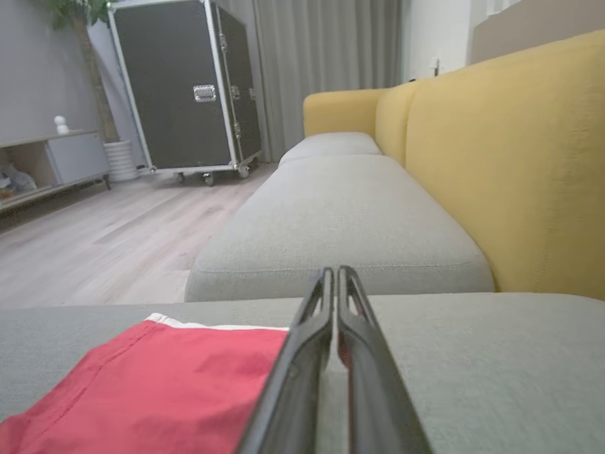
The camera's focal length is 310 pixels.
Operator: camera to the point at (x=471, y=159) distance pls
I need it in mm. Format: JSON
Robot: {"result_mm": 666}
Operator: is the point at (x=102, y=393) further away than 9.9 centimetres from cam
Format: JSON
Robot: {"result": true}
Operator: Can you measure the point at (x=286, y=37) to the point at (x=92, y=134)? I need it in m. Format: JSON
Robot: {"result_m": 1.962}
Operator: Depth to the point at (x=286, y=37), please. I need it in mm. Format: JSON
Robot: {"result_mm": 3205}
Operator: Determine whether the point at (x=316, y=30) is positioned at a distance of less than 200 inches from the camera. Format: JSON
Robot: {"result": true}
